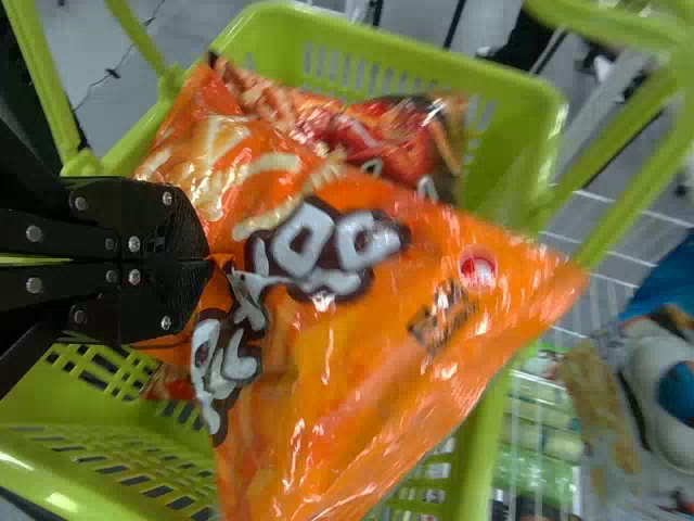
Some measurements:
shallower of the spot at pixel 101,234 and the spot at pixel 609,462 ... spot at pixel 101,234
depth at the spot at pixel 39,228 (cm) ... 9.8
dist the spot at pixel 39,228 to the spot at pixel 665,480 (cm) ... 42.6
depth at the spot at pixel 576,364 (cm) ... 43.3
